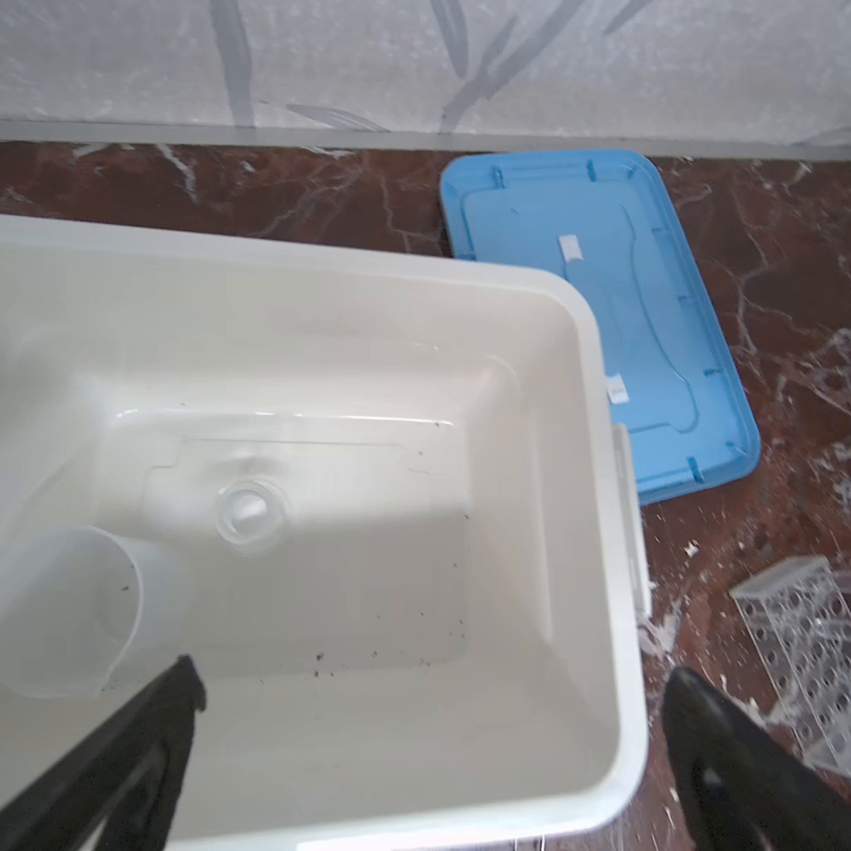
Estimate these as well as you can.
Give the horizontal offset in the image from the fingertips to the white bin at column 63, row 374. left: 8.6 in
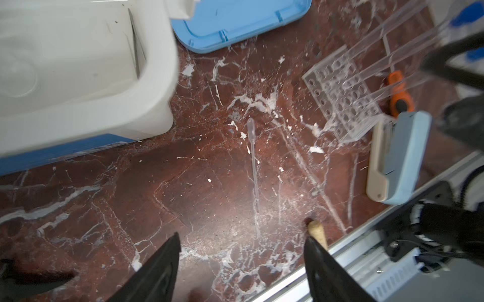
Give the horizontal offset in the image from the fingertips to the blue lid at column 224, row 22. left: 0.9 in
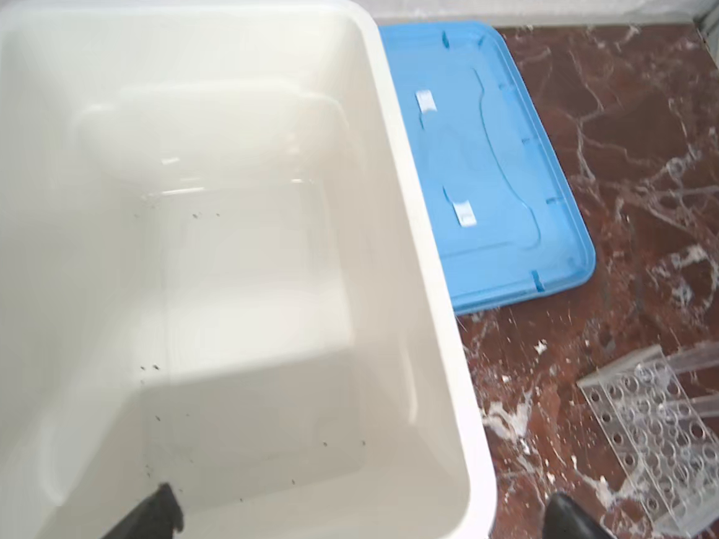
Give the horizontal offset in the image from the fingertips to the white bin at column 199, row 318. left: 5.3 in
